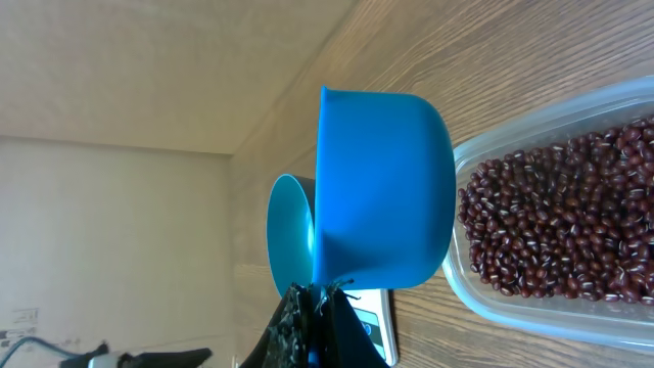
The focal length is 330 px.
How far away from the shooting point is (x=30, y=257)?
881 mm

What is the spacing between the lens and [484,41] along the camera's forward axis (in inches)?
11.31

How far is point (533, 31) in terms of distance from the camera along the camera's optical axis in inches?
9.84

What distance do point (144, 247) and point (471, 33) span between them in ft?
3.48

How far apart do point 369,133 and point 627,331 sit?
0.17 metres

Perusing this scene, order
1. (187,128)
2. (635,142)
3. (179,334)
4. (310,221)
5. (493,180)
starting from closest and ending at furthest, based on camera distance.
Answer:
1. (635,142)
2. (493,180)
3. (310,221)
4. (187,128)
5. (179,334)

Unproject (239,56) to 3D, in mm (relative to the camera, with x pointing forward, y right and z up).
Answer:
(584, -149, 222)

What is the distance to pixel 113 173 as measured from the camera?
982 mm

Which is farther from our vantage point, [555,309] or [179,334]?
[179,334]

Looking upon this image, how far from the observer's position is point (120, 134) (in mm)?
862

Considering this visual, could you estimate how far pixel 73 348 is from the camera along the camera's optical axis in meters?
0.92

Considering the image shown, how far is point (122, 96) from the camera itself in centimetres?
67.7

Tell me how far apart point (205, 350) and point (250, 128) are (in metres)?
0.63

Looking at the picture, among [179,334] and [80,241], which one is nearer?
[80,241]

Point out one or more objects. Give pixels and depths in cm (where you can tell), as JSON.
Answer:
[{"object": "bowl", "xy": [291, 235], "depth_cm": 49.8}, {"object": "scale", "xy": [375, 329]}, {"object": "small blue scoop", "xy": [383, 194], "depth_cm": 9.3}]

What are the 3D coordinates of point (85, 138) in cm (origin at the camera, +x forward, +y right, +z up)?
(86.2, -62.7, 11.5)

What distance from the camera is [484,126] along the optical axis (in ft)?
0.94

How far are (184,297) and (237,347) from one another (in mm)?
238
